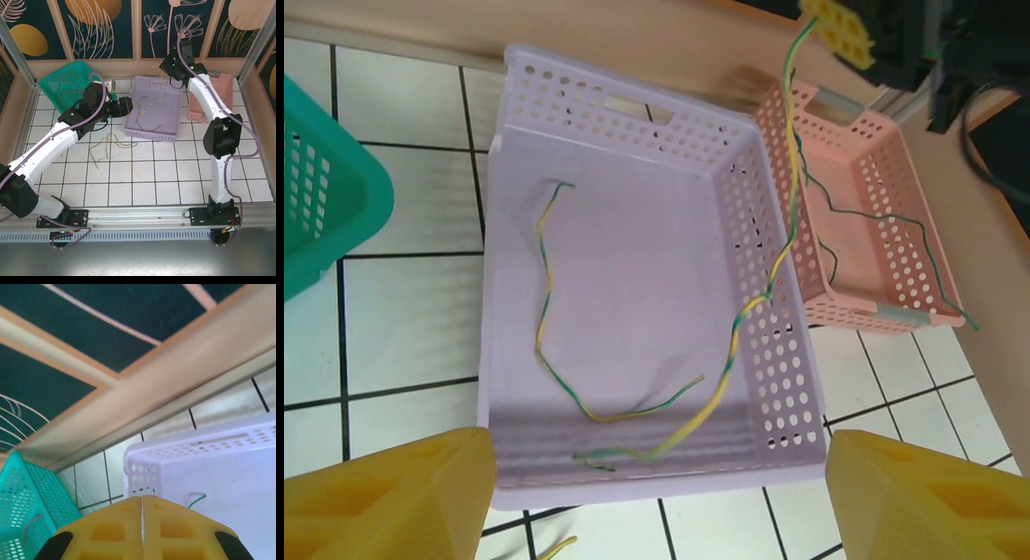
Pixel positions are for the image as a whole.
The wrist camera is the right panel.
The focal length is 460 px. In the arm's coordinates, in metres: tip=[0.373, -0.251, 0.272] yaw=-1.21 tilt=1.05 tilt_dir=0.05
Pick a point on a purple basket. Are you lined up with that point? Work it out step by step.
Purple basket: at (634, 116)
Spot straight below the gripper: (471, 508)
Error right in the picture ≈ 0.076 m
Error up in the picture ≈ 0.337 m
Picture right, in the arm's axes = (cos(yaw), sin(yaw)) = (cos(-1.21), sin(-1.21)) = (0.353, -0.936)
Picture up, in the arm's axes = (-sin(yaw), cos(yaw)) = (0.936, 0.353)
Move = error right × picture right + error up × picture up = 0.076 × (0.353, -0.936) + 0.337 × (0.936, 0.353) = (0.342, 0.048) m
Goal = tip + move = (0.373, -0.251) + (0.342, 0.048) = (0.715, -0.203) m
Length of the move = √(0.342² + 0.048²) = 0.345 m
Lined up (within 0.02 m)? 0.345 ≥ 0.02, so no
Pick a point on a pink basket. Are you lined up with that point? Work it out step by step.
Pink basket: at (891, 315)
Spot straight below the gripper: (471, 508)
Error right in the picture ≈ 0.342 m
Error up in the picture ≈ 0.173 m
Picture right, in the arm's axes = (cos(yaw), sin(yaw)) = (cos(-1.21), sin(-1.21)) = (0.353, -0.936)
Picture up, in the arm's axes = (-sin(yaw), cos(yaw)) = (0.936, 0.353)
Move = error right × picture right + error up × picture up = 0.342 × (0.353, -0.936) + 0.173 × (0.936, 0.353) = (0.283, -0.259) m
Goal = tip + move = (0.373, -0.251) + (0.283, -0.259) = (0.656, -0.510) m
Length of the move = √(0.283² + (-0.259)²) = 0.384 m
Lined up (within 0.02 m)? 0.384 ≥ 0.02, so no
